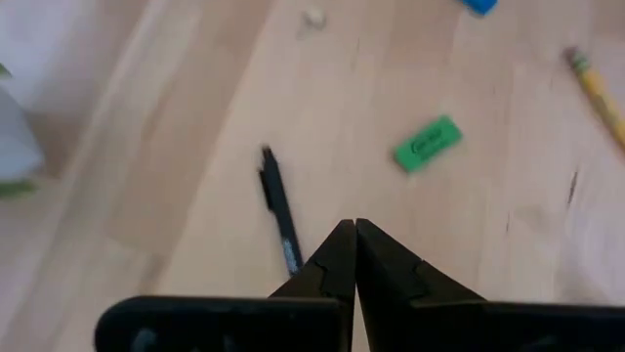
Stitching this image onto the right end of a panorama, would the green eraser sit nearer the stitch line than the far edge?
(A) yes
(B) no
(B) no
To centre the green eraser, which direction would be counterproductive to pan, left or right?
(A) left
(B) right
(A) left
